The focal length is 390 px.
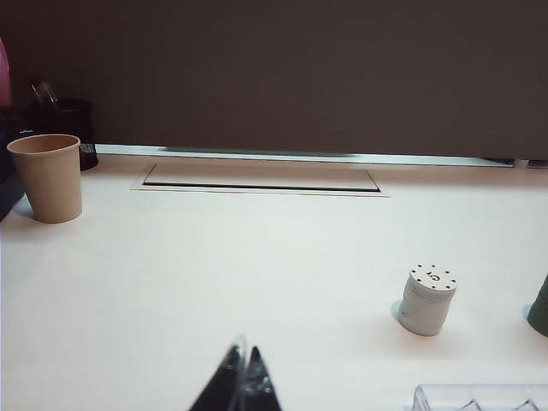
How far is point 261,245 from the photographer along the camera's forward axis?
0.459 meters

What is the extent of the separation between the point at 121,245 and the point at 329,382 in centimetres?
27.9

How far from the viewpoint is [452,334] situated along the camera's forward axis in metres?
0.342

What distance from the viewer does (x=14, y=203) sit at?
51.1cm

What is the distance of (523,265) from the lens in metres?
0.450

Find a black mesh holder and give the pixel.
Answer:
(74, 120)

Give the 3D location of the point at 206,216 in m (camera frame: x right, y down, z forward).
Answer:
(-0.099, 0.013, 0.517)

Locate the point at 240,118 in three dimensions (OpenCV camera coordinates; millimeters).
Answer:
(-72, -154, 682)

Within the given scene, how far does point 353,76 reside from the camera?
0.657 m

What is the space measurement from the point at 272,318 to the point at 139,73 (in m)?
0.487

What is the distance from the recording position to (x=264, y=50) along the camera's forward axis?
0.631m

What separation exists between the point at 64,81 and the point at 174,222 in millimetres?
344

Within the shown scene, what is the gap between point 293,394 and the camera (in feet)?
0.914

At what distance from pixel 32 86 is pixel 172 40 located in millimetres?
242

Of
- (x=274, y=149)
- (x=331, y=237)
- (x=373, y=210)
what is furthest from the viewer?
(x=274, y=149)

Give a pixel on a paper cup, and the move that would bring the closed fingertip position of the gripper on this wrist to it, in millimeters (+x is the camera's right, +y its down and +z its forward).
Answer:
(49, 177), offset (-258, -71, 355)

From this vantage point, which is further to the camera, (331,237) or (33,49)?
(33,49)

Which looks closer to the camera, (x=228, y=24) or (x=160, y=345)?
(x=160, y=345)

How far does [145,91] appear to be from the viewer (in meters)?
0.654
